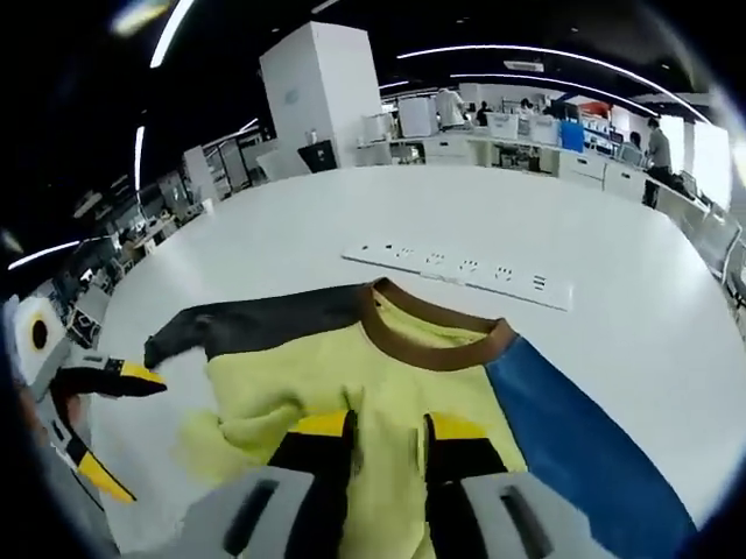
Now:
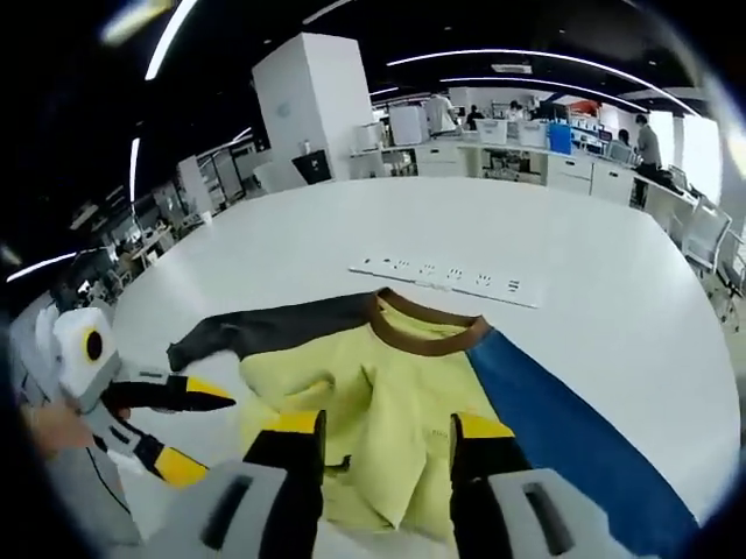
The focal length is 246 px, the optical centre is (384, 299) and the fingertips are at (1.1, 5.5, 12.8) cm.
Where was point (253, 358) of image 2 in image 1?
[222, 359]
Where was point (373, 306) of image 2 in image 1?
[367, 301]
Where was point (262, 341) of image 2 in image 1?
[236, 339]
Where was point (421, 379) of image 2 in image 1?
[424, 400]
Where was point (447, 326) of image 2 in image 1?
[460, 331]
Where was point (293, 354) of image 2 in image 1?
[266, 358]
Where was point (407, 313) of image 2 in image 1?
[409, 312]
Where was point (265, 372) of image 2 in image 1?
[232, 377]
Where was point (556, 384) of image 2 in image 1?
[593, 410]
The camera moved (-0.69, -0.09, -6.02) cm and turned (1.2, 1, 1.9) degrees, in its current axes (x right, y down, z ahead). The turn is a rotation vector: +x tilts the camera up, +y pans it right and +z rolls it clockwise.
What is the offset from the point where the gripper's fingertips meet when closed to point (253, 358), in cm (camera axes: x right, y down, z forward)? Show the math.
In image 1: (222, 359)
Lens distortion: too large to triangulate
Estimated depth ≈ 25.6 cm
Right of the camera ≈ -15.5 cm
Down from the camera ≈ 7.0 cm
Offset = (right, down, depth) − fingertips = (-15.5, 7.0, 25.6) − (1.1, 5.5, 12.8) = (-16.6, 1.5, 12.8) cm
Between the fingers? no
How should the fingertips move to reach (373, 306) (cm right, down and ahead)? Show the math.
In image 1: (367, 301)
Lens distortion: small
With the camera's turn undone = (367, 301) rotated by (-1.2, -1, -1.9) degrees = (363, 307)
Parallax in x = 363 − 373 = -10 px
Pixels from centre = 363 − 384 = -21 px
Depth = (focal length × move right − pixels from centre × move ahead) ÷ parallax = (246 × (-0.69) − (-21) × (-6.02)) ÷ (-10) = (-169.74 − 126.42) ÷ (-10) = -296.16 ÷ (-10) = 29.6 cm
Right of the camera = (x − centre x) × depth ÷ focal length = (373 − 384) × 29.6 ÷ 246 = -1.3 cm
Down from the camera = (y − centre y) × depth ÷ focal length = (306 − 299) × 29.6 ÷ 246 = 0.8 cm
Offset = (right, down, depth) − fingertips = (-1.3, 0.8, 29.6) − (1.1, 5.5, 12.8) = (-2.4, -4.7, 16.8) cm
Between the fingers? no
